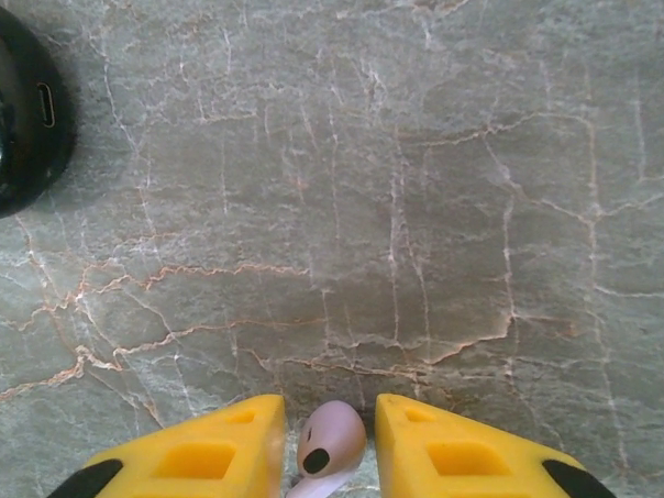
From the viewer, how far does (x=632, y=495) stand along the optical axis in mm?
83

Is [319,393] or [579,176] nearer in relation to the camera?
[579,176]

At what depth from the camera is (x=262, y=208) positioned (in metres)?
0.092

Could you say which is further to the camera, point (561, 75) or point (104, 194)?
point (104, 194)

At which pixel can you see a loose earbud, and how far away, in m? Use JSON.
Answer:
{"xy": [327, 451], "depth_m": 0.082}

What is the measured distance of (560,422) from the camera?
0.084 metres

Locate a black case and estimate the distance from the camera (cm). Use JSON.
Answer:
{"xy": [6, 112], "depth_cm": 8.4}

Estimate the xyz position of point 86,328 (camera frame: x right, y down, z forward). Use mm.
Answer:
(-64, 21, 111)

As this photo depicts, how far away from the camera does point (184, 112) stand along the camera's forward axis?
9.3 cm

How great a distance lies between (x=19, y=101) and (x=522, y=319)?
108 mm

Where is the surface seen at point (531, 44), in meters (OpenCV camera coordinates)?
(0.034, -0.035, 0.074)

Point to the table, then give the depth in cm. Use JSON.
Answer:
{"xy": [412, 211], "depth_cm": 8.4}

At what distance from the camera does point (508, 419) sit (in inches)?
3.40

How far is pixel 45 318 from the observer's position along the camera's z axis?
0.374ft

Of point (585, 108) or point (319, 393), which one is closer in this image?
point (585, 108)

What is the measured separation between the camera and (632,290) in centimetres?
7.6

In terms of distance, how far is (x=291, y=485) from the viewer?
0.339ft

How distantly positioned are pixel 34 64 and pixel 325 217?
6.8 cm

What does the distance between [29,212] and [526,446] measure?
0.404ft
